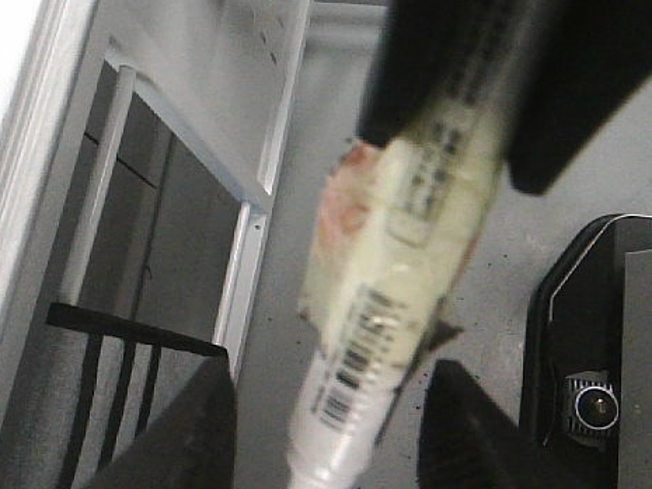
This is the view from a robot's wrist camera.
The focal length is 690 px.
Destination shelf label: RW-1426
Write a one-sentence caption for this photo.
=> A white marker-like object with a barcode is held up close between dark gripper fingers above a grey floor.
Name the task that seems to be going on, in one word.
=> Grasping
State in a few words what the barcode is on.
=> On the white marker-like object
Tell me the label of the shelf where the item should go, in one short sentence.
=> The item should go to the shelf labelled RW-1426.
What's the depth of the spot at 583,70 in this frame? In inches, please.
=> 3.0 inches.
